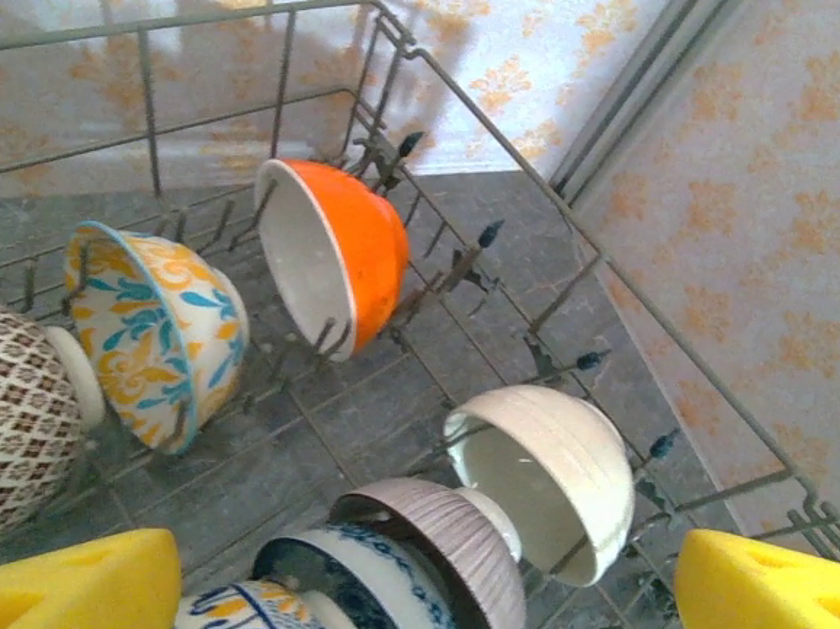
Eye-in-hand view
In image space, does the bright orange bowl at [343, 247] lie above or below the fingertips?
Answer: In the photo, the bright orange bowl at [343, 247] is above the fingertips.
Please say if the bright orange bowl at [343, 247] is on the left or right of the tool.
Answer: The bright orange bowl at [343, 247]? left.
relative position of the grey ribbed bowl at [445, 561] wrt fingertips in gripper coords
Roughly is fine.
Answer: Move the gripper 6 millimetres to the right, 109 millimetres down and 101 millimetres forward.
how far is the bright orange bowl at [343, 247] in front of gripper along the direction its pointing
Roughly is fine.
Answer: Close to 200 millimetres.
